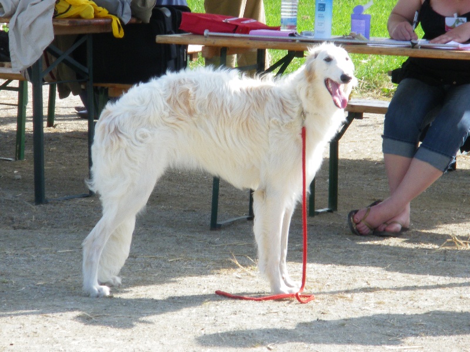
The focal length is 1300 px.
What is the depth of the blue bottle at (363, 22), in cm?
950.0
